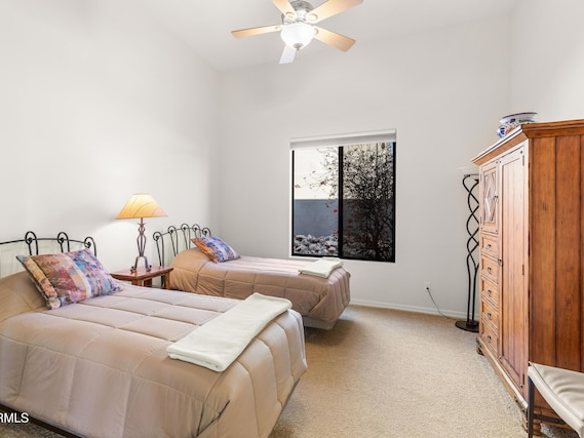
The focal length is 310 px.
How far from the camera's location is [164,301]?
6.96 ft

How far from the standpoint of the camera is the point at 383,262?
4108 mm

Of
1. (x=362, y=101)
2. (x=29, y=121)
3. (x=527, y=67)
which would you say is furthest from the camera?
(x=362, y=101)

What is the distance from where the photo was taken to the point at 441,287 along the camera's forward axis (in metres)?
3.78

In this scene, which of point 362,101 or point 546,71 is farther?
point 362,101

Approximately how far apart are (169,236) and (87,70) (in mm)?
1937

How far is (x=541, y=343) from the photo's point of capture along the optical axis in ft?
5.76

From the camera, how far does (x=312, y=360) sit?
8.54ft

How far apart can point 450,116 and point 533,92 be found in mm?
848

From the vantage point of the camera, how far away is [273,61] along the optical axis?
450cm

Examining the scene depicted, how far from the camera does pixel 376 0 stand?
320cm

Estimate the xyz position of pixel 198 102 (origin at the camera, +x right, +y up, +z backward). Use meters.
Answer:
(-1.35, 1.68, -4.37)

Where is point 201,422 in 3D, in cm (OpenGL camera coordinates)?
(-35, -77, -116)

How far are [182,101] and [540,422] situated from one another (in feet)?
14.9

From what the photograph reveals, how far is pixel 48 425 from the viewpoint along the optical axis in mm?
1444

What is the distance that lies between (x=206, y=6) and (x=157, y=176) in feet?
6.44

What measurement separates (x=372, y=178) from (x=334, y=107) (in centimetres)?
113

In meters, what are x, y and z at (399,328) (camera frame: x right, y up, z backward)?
(1.15, -1.18, -3.33)

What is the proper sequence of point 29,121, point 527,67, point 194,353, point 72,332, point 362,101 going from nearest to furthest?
point 194,353, point 72,332, point 29,121, point 527,67, point 362,101

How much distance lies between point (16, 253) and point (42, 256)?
0.36m

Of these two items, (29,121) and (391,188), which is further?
(391,188)

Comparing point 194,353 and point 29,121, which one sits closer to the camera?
point 194,353

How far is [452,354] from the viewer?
2760 mm
